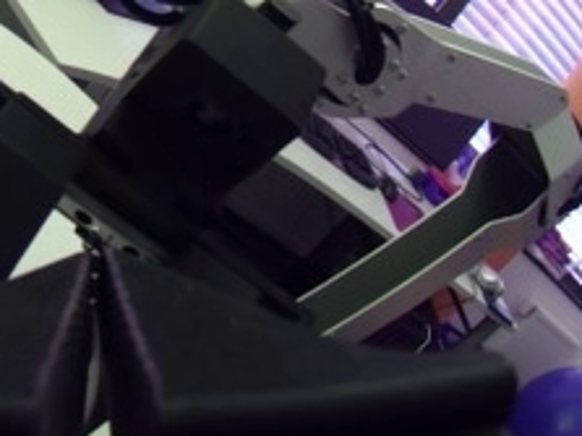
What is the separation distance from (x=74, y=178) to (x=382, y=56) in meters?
0.17

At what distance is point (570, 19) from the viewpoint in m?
2.53

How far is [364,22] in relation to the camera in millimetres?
263

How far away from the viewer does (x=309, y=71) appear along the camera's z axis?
168 mm

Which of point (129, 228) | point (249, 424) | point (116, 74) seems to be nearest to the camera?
point (249, 424)

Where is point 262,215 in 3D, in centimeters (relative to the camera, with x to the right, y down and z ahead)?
(-12.1, -1.2, 252.5)

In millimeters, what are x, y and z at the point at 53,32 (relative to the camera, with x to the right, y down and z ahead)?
(-427, -337, 976)

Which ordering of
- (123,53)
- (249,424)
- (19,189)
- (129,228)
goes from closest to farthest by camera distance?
(249,424), (19,189), (129,228), (123,53)

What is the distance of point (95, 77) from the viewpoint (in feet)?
3.26

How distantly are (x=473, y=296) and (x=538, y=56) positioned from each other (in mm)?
1450

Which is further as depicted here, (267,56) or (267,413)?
(267,56)

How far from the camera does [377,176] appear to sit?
180.7 cm

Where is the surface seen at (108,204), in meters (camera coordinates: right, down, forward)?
(-0.057, -0.004, 0.180)

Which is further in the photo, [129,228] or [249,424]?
[129,228]

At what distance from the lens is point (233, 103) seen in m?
0.16

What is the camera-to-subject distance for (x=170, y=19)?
8.10 inches

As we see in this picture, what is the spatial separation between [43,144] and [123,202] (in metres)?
0.03

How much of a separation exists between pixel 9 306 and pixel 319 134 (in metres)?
1.63

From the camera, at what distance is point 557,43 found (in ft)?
8.49

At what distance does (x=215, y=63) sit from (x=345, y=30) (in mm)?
126

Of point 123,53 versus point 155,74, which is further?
point 123,53

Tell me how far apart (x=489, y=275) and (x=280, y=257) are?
1034 millimetres

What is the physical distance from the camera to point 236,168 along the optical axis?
18.1 cm
